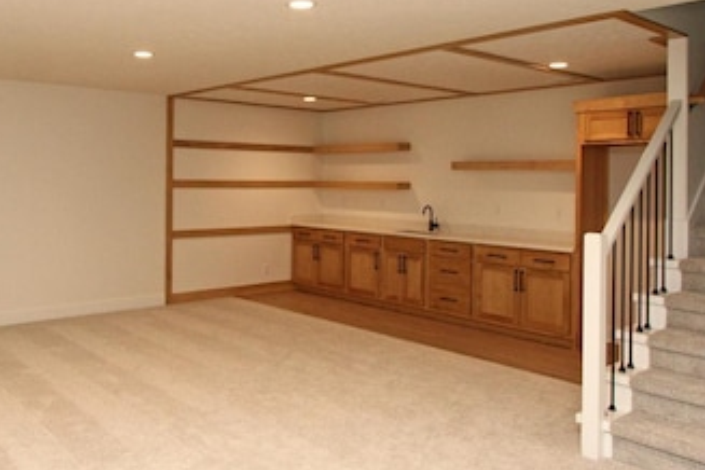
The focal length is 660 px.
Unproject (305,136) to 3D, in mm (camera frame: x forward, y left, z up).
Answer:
(9085, 686, 1361)

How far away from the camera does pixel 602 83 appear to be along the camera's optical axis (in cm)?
661

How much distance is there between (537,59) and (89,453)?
14.2 feet

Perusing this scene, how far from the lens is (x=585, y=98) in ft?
21.9

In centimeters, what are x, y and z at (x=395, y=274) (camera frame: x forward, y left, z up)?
(764, -44, -44)

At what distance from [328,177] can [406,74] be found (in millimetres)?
3353

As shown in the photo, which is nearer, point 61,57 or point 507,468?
point 507,468

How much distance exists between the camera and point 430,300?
730 centimetres

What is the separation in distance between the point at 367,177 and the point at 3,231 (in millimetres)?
4468

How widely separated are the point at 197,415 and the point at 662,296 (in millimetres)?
2936

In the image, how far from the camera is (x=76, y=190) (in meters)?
6.70

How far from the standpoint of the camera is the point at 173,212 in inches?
300

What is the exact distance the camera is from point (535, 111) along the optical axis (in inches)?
276

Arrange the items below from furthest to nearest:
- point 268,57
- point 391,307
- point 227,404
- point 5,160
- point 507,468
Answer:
point 391,307
point 5,160
point 268,57
point 227,404
point 507,468

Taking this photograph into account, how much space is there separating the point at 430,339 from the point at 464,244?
115cm

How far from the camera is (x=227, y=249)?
821 centimetres

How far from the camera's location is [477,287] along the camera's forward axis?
22.5ft

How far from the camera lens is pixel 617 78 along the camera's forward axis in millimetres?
6424

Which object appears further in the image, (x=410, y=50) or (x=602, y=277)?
(x=410, y=50)

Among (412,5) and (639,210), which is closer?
(412,5)

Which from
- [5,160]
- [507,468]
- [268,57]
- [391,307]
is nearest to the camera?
[507,468]

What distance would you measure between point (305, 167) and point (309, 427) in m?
5.55

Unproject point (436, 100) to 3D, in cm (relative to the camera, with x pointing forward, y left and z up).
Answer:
(782, -93, 157)
